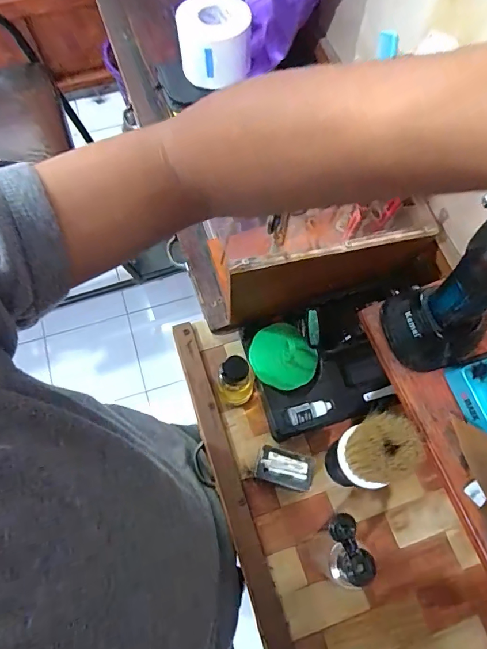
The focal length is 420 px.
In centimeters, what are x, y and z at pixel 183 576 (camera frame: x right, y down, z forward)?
(-4.2, 17.5, 29.4)

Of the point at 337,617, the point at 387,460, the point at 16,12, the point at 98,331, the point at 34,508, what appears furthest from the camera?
the point at 16,12

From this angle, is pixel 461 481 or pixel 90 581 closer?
pixel 90 581

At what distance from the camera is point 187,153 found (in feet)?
0.729

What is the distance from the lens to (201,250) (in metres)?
0.555

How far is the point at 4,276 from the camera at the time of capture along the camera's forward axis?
0.662 ft

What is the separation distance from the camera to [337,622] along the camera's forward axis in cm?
41.1

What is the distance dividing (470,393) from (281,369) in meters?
0.190

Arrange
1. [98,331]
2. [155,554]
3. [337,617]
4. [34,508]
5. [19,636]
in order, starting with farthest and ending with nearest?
[98,331] → [337,617] → [155,554] → [34,508] → [19,636]

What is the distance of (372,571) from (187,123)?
343 millimetres

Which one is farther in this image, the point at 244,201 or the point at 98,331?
the point at 98,331

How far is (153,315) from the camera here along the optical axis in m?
1.563

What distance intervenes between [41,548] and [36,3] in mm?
2139

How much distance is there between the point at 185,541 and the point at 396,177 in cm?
29.0

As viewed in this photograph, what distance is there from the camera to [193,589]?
30.6cm

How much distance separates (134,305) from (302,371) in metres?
1.199

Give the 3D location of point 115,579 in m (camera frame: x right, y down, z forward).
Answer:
(-0.067, 0.134, 0.222)

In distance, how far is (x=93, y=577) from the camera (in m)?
0.209

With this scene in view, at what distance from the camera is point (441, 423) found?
36.9 cm

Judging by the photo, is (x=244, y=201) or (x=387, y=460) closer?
(x=244, y=201)

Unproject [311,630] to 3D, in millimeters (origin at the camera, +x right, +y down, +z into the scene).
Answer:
(66, 296, 409)

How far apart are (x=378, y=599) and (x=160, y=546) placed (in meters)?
0.272

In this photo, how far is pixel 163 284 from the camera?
5.224ft
